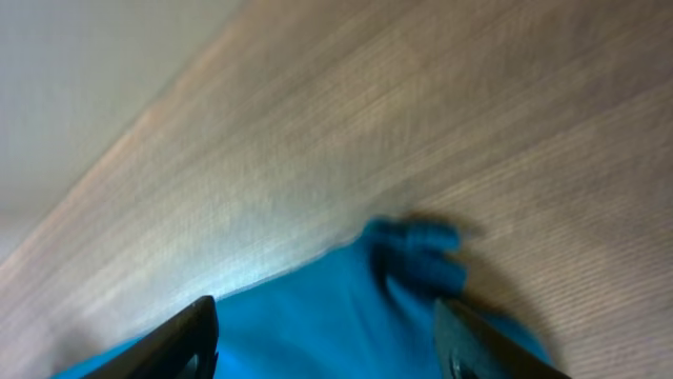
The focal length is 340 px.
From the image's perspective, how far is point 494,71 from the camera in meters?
0.19

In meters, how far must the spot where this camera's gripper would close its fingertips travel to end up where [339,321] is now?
0.12

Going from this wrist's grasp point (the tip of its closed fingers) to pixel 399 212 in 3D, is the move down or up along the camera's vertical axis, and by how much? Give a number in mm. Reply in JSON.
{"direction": "up", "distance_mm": 21}

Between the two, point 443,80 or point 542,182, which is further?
point 443,80

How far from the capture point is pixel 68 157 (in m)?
0.40

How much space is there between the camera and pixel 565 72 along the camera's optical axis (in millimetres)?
169

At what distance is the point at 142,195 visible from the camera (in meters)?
0.35

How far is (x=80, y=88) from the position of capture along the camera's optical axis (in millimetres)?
323

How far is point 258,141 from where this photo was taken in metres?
0.27

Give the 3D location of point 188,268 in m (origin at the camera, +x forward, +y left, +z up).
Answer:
(0.293, 0.124, -0.069)

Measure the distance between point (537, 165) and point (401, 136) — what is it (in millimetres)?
76

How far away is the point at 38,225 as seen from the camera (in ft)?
1.57

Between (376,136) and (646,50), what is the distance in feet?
0.44

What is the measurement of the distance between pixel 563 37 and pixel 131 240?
39.0 cm

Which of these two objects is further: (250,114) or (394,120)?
(250,114)

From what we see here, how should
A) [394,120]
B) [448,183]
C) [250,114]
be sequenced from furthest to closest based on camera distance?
[250,114] > [394,120] > [448,183]

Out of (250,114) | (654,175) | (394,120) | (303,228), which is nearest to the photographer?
(654,175)

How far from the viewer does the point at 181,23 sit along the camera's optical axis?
306 mm

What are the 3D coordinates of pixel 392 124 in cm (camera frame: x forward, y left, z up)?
(21.4, -3.7, 4.0)

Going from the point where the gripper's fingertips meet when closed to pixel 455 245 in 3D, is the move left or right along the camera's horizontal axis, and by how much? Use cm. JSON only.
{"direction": "right", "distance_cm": 6.6}

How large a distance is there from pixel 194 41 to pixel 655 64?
340mm

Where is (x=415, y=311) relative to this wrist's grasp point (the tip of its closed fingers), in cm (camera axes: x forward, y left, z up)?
(9.0, -4.5, -3.2)

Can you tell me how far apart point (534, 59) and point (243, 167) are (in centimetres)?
21.1

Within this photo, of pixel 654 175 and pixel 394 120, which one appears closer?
pixel 654 175

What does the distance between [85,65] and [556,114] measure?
0.37 m

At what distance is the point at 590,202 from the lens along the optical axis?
0.15 meters

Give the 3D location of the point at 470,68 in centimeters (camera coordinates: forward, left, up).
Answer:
(19.4, -7.8, 6.8)
